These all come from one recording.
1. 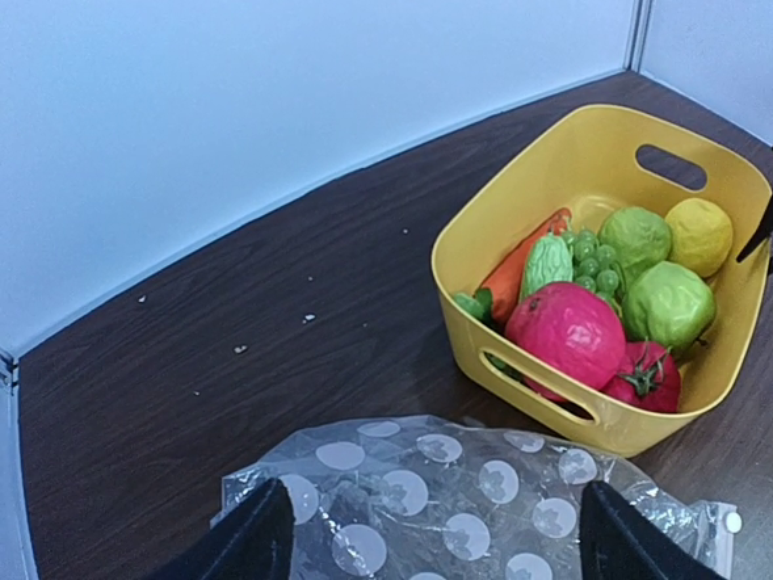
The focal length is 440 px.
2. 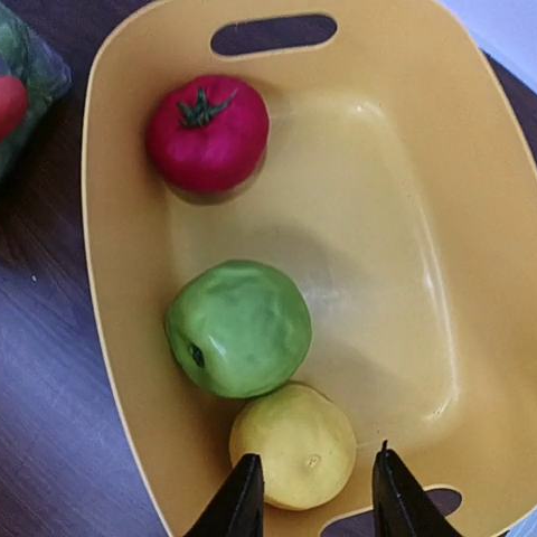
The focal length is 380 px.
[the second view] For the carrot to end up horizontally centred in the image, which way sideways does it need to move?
Right.
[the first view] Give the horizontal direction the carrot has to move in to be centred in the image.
Left.
